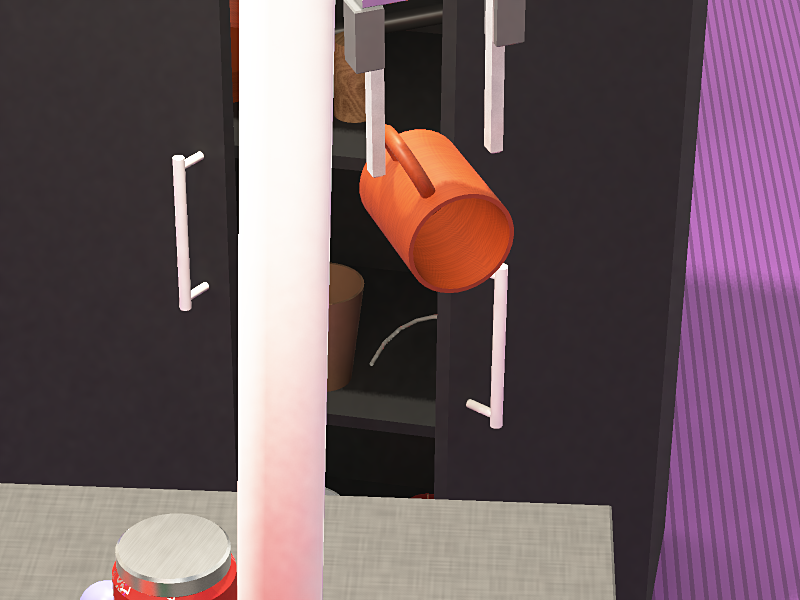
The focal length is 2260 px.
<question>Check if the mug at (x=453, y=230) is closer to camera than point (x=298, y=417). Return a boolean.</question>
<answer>False</answer>
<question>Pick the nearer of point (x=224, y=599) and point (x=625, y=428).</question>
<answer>point (x=224, y=599)</answer>
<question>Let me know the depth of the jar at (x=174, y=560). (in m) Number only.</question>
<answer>1.45</answer>
